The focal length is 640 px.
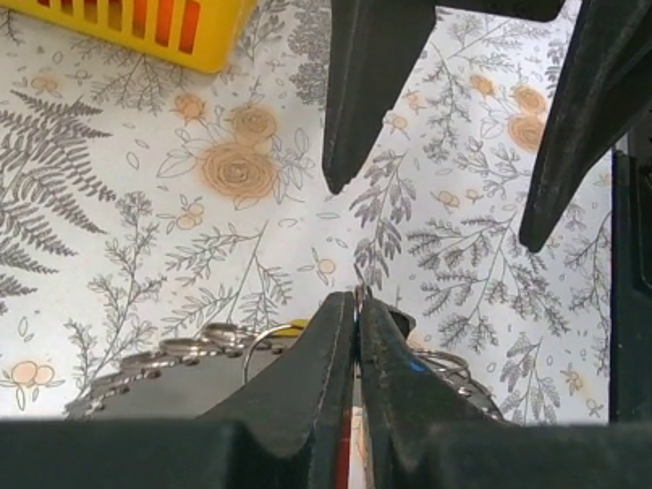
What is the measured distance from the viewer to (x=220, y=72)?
409mm

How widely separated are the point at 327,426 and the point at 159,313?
24.0cm

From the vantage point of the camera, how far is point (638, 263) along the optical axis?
0.397 m

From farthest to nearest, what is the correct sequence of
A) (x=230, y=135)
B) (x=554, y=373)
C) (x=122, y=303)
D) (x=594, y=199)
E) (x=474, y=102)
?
(x=474, y=102) > (x=594, y=199) > (x=230, y=135) > (x=554, y=373) > (x=122, y=303)

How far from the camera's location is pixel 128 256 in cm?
31.6

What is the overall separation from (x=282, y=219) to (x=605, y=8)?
0.243 metres

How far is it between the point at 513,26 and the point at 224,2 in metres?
0.293

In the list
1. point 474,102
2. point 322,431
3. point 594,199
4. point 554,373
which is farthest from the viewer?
point 474,102

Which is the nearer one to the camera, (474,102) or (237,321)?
(237,321)

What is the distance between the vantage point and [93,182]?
0.337 meters

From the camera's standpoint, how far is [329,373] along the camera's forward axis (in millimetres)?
96

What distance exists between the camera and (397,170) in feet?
1.298

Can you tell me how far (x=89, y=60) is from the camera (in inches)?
15.25

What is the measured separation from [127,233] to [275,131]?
115 millimetres

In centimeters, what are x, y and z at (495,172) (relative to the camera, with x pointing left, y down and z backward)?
(-11.4, -4.8, -41.9)

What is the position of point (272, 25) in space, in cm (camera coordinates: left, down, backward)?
(3.8, -15.6, -45.2)

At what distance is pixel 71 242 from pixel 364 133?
0.198 meters

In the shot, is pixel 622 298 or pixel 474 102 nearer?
pixel 622 298

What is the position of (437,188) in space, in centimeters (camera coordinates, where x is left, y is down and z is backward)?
(-7.0, -3.5, -39.5)

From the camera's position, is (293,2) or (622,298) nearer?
(622,298)

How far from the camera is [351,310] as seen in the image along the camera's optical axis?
0.436 ft

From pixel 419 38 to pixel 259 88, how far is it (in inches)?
9.34

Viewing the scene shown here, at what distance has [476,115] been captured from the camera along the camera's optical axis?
0.449m
